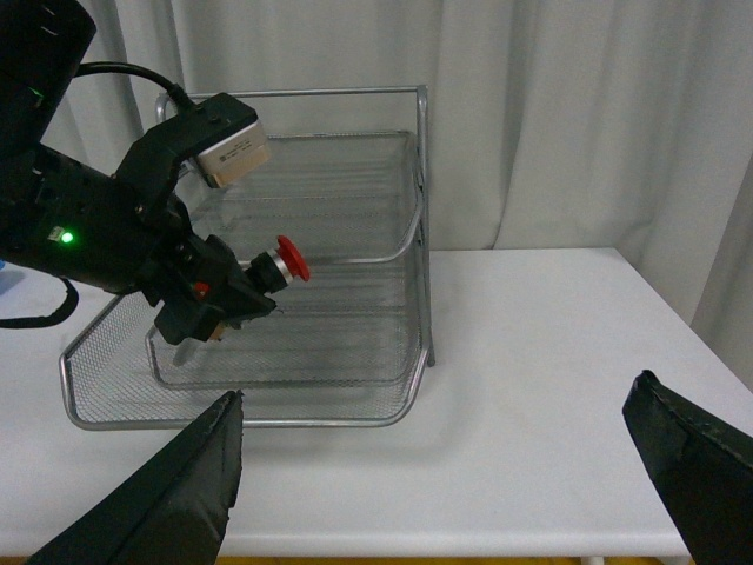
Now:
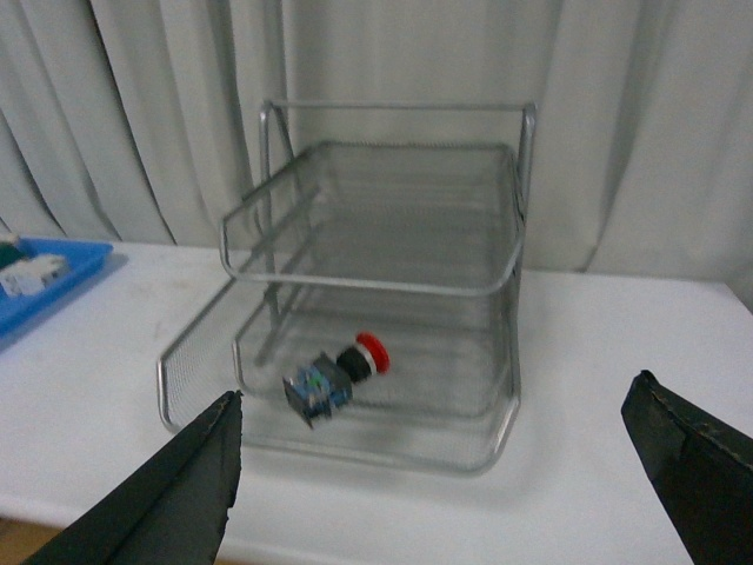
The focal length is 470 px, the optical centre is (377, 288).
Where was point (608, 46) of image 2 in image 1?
[491, 34]
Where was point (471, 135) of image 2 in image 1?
[374, 123]
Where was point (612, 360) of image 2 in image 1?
[520, 323]
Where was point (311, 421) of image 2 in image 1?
hidden
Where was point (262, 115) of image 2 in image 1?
[160, 108]
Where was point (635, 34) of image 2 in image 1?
[513, 23]
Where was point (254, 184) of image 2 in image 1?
hidden
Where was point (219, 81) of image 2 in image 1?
[111, 77]
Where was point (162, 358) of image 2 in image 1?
[65, 353]
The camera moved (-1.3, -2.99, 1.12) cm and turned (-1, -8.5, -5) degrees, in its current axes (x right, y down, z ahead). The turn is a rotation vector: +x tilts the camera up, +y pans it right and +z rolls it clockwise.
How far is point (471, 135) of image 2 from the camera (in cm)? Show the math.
Same point in image 1: (374, 123)
Lens distortion: small
With the camera's turn undone = (374, 123) rotated by (1, 8.5, 5) degrees = (459, 115)
Disparity in y = 115 - 135 = -20 px
Pixels from centre = 115 - 288 = -173 px
Depth = (focal length * move down - pixels from centre * move ahead) / disparity = (470 * (-2.99) - (-173) * 1.12) / (-20) = (-1405.3 - (-193.76)) / (-20) = -1211.54 / (-20) = 60.6 cm
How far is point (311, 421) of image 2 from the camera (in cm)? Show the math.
Same point in image 1: hidden, so can't triangulate
Depth by eye: about 33.9 cm
